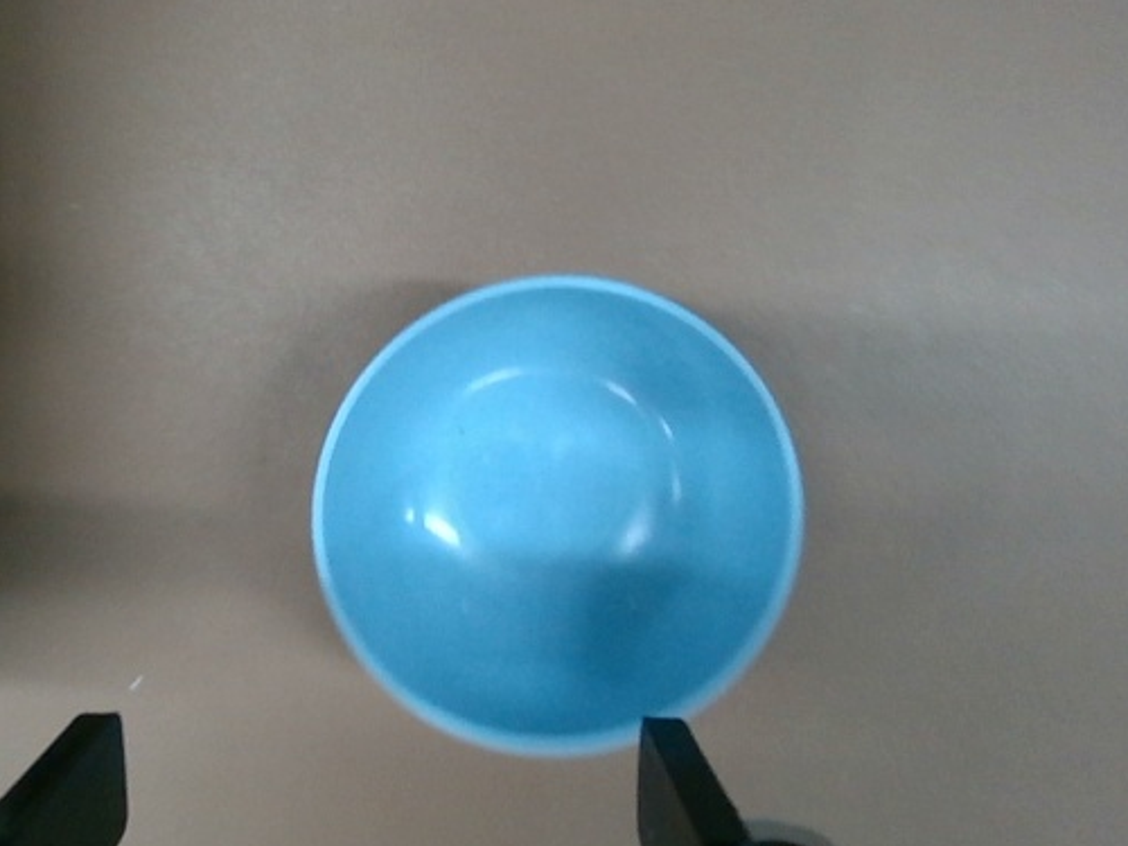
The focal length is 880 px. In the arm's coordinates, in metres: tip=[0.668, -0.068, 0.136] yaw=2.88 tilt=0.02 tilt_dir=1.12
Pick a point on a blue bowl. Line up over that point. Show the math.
Blue bowl: pixel (560, 501)
Where the gripper would land: (403, 605)
Error right in the image ~ 0.051 m
Error up in the image ~ 0.027 m
Image right, in the arm's axes = (cos(yaw), sin(yaw)) = (cos(2.88), sin(2.88)) = (-0.966, 0.259)
Image up, in the arm's axes = (-sin(yaw), cos(yaw)) = (-0.259, -0.966)
Move = error right * image right + error up * image up = 0.051 * (-0.966, 0.259) + 0.027 * (-0.259, -0.966) = (-0.056, -0.013) m
Target = tip + move = (0.668, -0.068) + (-0.056, -0.013) = (0.612, -0.081) m
Distance to move = sqrt((-0.056)**2 + (-0.013)**2) = 0.057 m
Already lined up (within 0.02 m)? 0.057 >= 0.02, so no
